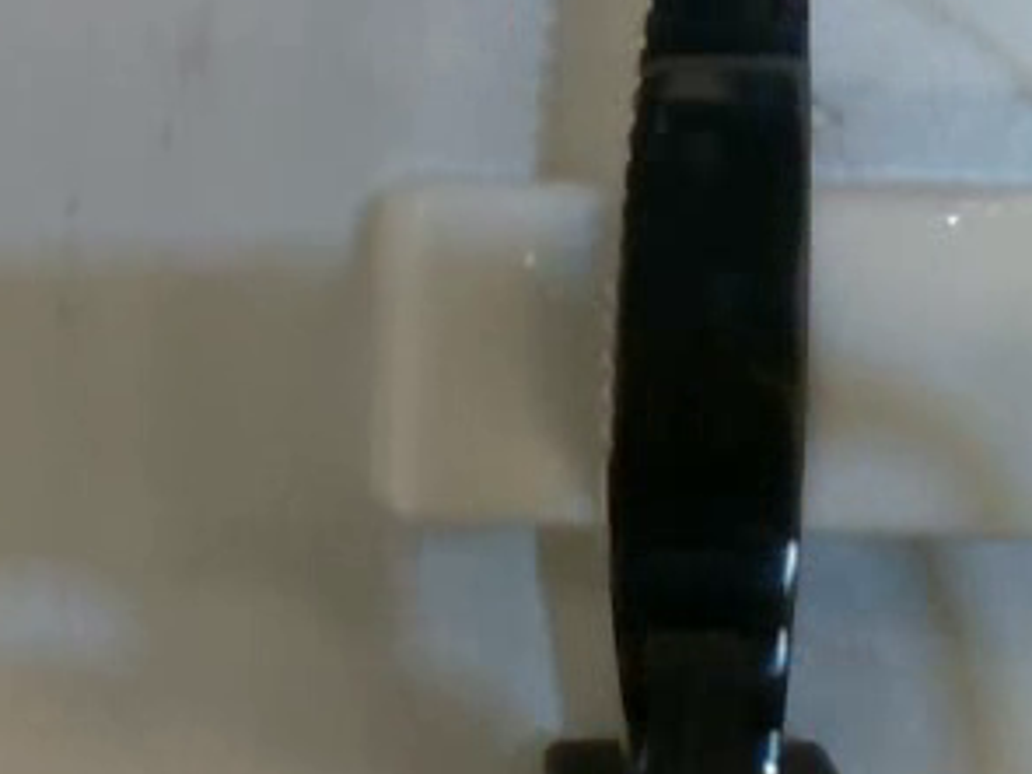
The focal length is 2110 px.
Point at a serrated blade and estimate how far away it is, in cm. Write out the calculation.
Pixel: (711, 285)
Edge pixels: (622, 210), (804, 215)
Apparent size = sqrt((804 - 622)^2 + (215 - 210)^2) = 182 px
Physical size: about 1.4 cm
Distance from the camera = focal length * physical size / apparent size = 2110 * 1.4 / 182 = 16.2 cm
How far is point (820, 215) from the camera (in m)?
0.198
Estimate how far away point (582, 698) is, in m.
0.214
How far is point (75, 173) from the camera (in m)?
0.210
